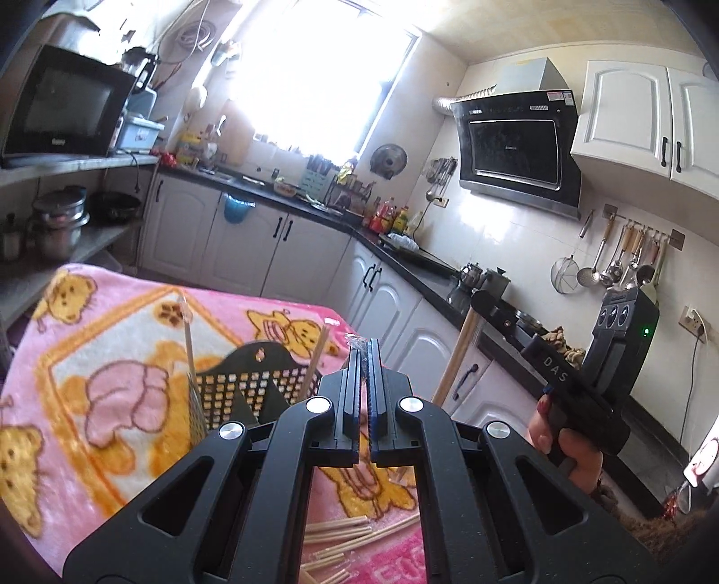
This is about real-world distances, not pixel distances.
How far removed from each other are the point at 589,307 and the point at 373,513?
1.10 metres

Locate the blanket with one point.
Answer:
(113, 360)

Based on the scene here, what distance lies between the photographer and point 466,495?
43mm

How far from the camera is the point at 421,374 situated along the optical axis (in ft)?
2.88

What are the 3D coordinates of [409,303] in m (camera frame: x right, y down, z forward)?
(0.194, 0.062, 1.048)

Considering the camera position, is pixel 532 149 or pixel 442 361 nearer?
pixel 442 361

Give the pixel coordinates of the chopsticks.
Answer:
(364, 539)

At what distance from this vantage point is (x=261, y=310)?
67.1cm

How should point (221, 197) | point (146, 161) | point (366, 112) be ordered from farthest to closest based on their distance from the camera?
point (366, 112), point (221, 197), point (146, 161)

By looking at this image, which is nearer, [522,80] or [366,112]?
[522,80]

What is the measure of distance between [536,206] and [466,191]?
2.089ft

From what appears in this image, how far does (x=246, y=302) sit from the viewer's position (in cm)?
67.3

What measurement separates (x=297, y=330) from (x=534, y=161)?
4.210 ft

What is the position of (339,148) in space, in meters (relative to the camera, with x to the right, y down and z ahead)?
(-0.156, -1.112, 2.028)

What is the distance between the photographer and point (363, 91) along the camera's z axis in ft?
6.25

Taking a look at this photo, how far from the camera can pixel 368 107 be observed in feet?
6.46

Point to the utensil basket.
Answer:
[252,382]

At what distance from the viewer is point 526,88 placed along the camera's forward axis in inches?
36.27

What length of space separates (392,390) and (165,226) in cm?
166.6

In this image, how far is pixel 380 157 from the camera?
2.01m
